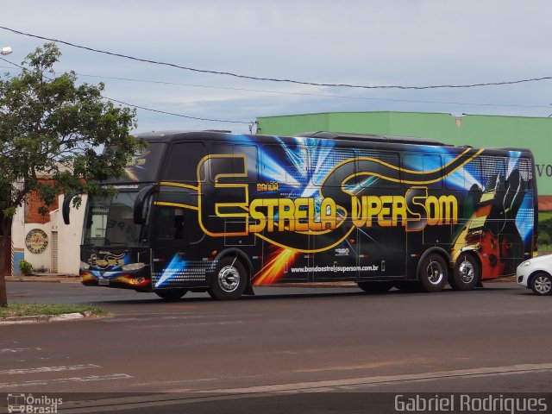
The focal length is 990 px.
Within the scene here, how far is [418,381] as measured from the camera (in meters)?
11.3

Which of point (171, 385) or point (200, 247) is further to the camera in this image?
point (200, 247)

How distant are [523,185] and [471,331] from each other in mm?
13817

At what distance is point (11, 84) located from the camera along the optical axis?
1858cm

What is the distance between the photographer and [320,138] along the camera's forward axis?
25.5 metres

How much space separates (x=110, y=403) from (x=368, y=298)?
51.5ft

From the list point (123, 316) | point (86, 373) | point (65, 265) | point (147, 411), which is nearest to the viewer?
point (147, 411)

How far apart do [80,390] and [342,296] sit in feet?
54.1

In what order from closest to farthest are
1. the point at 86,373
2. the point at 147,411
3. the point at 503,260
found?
the point at 147,411 → the point at 86,373 → the point at 503,260

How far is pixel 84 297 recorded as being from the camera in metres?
27.2

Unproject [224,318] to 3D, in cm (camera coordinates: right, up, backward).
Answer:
(-97, -212, -1878)

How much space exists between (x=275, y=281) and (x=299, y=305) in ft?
7.11

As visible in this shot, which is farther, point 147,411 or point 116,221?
point 116,221

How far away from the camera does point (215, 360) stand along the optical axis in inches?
512

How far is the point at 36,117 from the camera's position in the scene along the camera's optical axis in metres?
18.9

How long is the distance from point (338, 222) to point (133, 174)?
5672mm

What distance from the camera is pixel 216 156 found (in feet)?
76.0

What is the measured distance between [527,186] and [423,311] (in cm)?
1061

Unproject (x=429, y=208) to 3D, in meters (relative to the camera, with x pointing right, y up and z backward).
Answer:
(4.18, -0.04, -27.06)

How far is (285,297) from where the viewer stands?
1028 inches

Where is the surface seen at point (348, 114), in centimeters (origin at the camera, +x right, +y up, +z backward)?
(341, 439, -4688)

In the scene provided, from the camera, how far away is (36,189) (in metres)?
18.7
